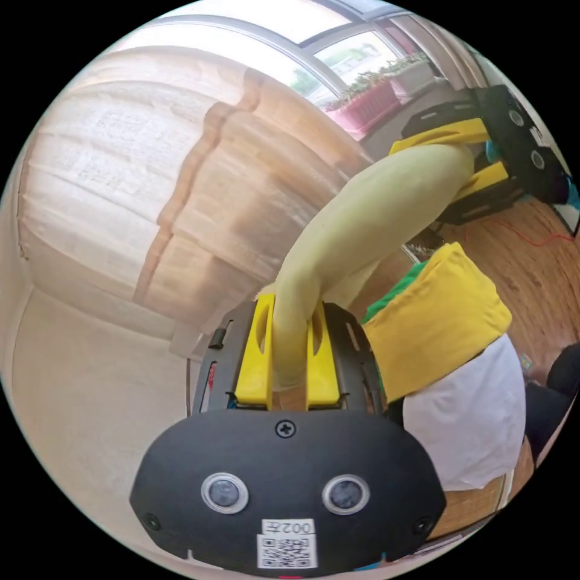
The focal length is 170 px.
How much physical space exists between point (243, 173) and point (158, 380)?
181.3 cm

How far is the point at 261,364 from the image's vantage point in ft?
0.24

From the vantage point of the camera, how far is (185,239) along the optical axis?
2.262ft

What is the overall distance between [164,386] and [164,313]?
825 millimetres

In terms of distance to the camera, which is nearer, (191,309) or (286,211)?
(286,211)

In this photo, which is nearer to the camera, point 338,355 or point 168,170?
point 338,355

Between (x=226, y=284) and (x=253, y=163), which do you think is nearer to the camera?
(x=253, y=163)

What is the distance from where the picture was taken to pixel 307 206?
692 millimetres

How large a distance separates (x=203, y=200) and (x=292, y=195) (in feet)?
1.23

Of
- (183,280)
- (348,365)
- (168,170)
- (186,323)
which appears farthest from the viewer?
(186,323)

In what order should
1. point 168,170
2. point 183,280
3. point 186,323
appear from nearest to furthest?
point 168,170 < point 183,280 < point 186,323

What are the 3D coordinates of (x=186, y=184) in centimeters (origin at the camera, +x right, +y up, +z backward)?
(-42.6, 44.2, -52.2)

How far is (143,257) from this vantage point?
688mm

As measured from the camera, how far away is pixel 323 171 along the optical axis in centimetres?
59.9

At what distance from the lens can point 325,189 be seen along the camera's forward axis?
65.0cm

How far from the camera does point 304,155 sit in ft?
1.79

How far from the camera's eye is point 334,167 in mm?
589

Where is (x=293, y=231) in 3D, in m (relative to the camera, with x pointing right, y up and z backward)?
(0.005, 0.294, -0.759)

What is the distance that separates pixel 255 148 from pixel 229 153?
98 millimetres

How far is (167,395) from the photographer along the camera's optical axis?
46.53 inches

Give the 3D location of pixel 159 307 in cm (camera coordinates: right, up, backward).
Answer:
(-91.3, -8.4, -96.1)

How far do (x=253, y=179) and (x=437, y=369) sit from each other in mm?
818

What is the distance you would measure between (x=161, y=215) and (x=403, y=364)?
1.00 metres
